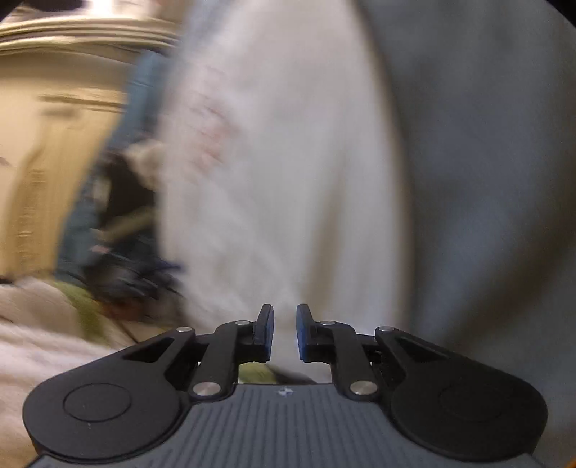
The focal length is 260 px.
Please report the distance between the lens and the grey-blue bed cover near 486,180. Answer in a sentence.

The grey-blue bed cover near 486,180 lies at roughly 109 mm from the camera.

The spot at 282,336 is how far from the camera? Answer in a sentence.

Looking through the camera, the spot at 282,336 is about 220 mm away.

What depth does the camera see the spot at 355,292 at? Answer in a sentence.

The depth of the spot at 355,292 is 177 mm.

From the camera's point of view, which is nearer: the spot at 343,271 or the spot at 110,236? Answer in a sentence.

Of the spot at 343,271 and the spot at 110,236, the shallower in depth is the spot at 343,271.

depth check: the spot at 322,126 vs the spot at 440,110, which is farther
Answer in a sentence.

In terms of distance to the camera, between the spot at 322,126 and the spot at 440,110 the larger belongs to the spot at 322,126.

